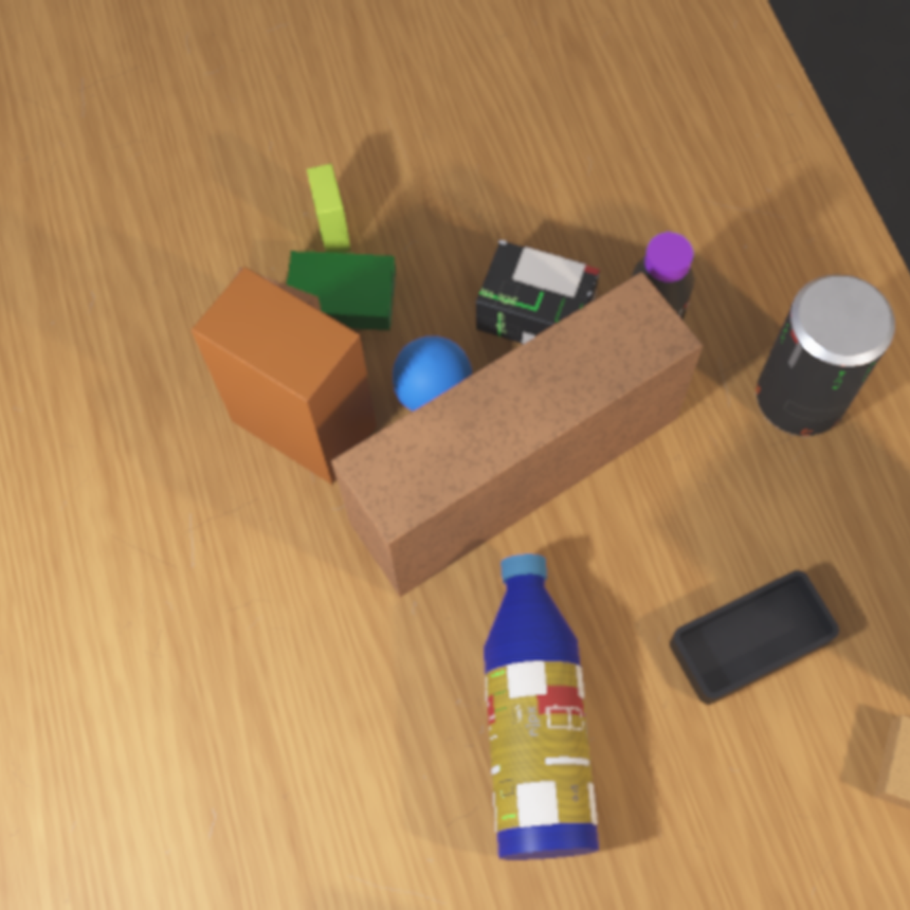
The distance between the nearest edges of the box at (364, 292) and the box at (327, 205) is 1 centimetre.
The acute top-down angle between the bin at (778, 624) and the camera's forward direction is 67 deg.
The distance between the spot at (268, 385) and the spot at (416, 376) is 12 centimetres.
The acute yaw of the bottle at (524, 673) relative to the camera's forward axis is 1 deg.
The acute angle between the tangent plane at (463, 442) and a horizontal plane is 0 deg.
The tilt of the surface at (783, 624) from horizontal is 0 deg.
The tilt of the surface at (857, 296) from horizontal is 0 deg.
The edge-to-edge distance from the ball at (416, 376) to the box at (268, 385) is 2 centimetres.
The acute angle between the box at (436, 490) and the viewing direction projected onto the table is 59 deg.
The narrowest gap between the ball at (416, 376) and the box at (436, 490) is 2 centimetres.
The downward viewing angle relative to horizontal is 67 deg.
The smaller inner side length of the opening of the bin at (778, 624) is 4 centimetres.
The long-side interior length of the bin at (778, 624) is 9 centimetres.
